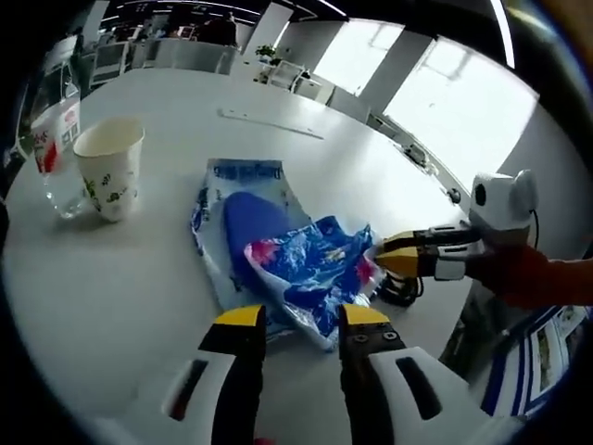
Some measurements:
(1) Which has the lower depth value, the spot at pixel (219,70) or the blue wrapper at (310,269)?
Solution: blue wrapper at (310,269)
